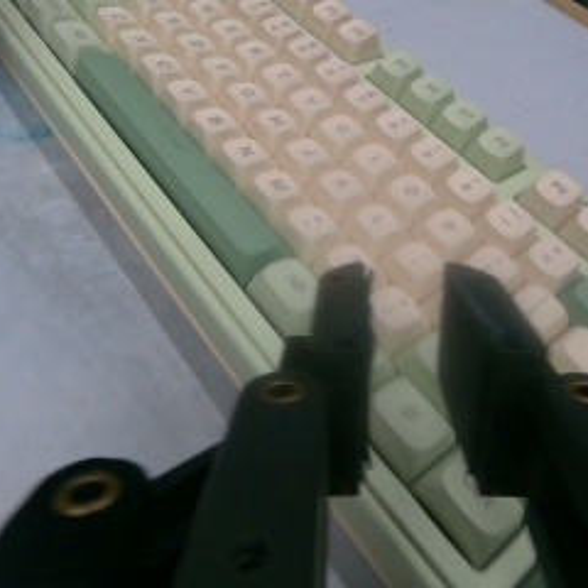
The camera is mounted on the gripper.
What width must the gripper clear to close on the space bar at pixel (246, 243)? Approximately 1.7 cm.
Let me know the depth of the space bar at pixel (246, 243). Approximately 15.3 cm.
